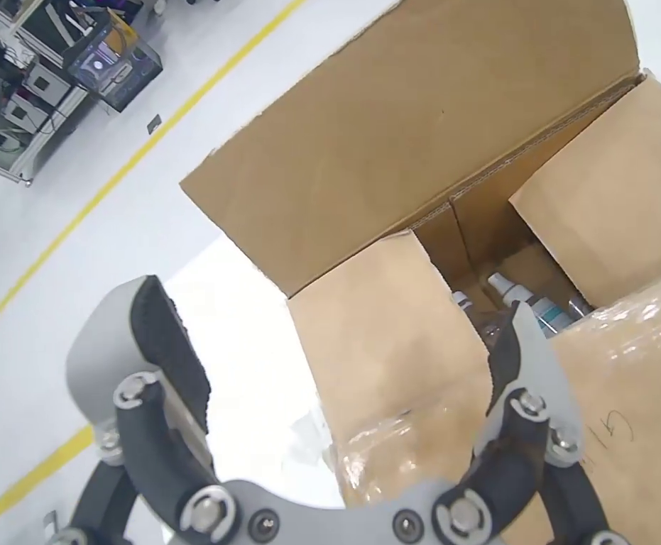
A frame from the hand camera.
Prompt: distance from camera to the spot at (15, 500)? (Unit: cm)
Response: approx. 159.1 cm

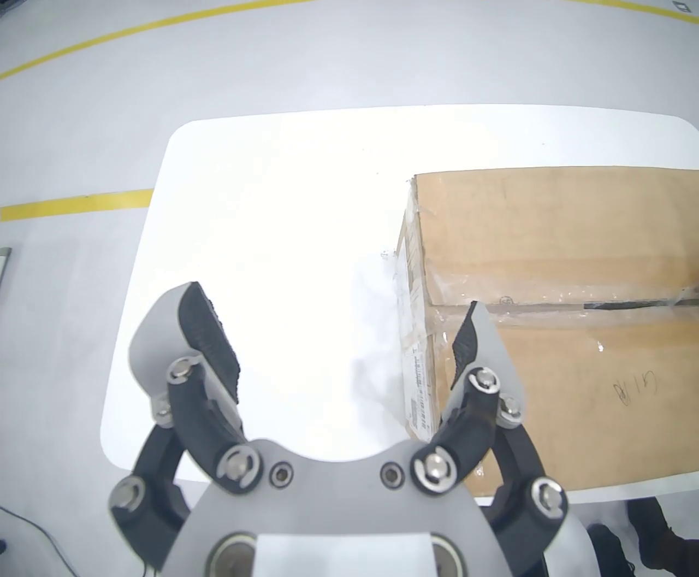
Prompt: distance from camera to the spot at (282, 333)? (Unit: cm)
Response: approx. 36.3 cm

